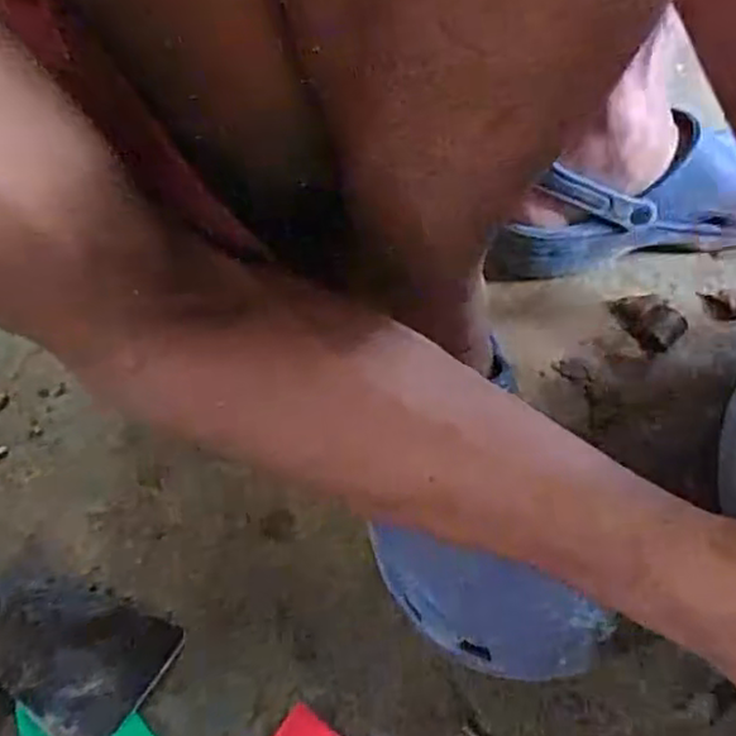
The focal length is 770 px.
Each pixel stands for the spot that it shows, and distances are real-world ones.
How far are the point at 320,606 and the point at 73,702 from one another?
13.0 cm

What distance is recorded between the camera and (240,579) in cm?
44.2

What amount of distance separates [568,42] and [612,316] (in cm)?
37.2

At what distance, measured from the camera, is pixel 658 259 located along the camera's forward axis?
0.560 metres

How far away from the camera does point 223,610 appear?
17.02 inches

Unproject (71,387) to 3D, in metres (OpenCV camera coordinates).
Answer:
(-0.193, 0.012, 0.532)

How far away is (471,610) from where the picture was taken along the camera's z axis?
14.73 inches

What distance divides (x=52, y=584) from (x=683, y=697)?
1.126 feet

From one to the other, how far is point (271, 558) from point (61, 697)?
0.122 meters

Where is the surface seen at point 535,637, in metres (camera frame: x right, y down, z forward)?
(0.083, 0.129, 0.364)

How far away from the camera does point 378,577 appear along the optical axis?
429 mm

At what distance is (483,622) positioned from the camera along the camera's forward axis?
37.1cm

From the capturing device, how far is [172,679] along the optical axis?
0.412m

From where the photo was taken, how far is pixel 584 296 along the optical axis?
550 mm

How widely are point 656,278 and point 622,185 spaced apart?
8.6 cm

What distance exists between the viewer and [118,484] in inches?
19.05

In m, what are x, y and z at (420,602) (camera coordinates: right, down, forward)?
(0.030, 0.119, 0.392)
